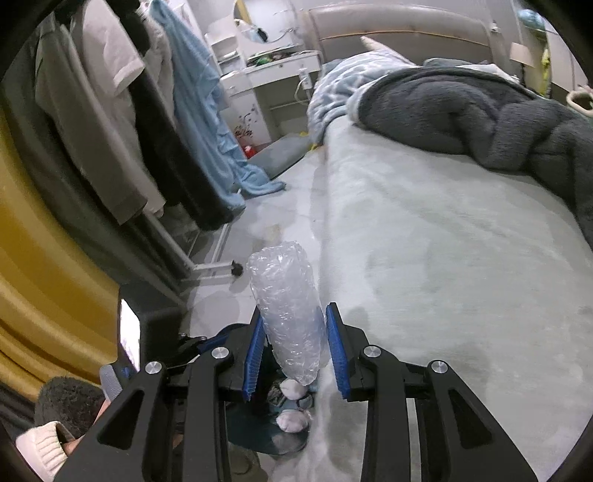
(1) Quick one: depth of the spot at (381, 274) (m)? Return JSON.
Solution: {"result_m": 0.222}
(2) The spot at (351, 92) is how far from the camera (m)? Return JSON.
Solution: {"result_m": 0.577}
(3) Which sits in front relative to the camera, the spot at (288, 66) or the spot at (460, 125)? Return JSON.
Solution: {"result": "spot at (460, 125)"}
